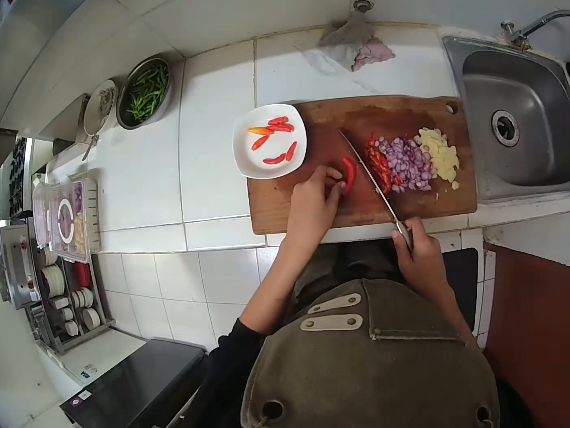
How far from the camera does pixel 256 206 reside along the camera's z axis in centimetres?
43.8

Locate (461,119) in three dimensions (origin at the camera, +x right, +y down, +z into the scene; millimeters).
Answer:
(323, -180, 356)

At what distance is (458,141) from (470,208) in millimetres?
126

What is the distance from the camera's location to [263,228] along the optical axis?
440mm

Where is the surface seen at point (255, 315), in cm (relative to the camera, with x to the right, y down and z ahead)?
(-4.7, 15.0, 34.9)

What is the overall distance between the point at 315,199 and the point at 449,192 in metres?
0.244

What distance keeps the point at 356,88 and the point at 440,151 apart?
0.645 ft

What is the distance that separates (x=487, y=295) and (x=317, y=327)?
1.588 meters

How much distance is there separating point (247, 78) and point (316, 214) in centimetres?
33.4

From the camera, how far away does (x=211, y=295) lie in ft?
4.912

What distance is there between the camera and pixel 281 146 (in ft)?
1.344

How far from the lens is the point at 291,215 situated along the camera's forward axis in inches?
14.31

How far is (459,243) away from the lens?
46.19 inches

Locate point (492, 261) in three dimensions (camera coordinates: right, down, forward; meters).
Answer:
(1.254, 0.301, 1.114)

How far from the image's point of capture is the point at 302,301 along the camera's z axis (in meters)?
0.402

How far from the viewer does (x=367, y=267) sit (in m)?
0.395

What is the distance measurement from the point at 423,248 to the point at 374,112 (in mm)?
243

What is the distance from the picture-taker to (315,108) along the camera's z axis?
0.407 metres
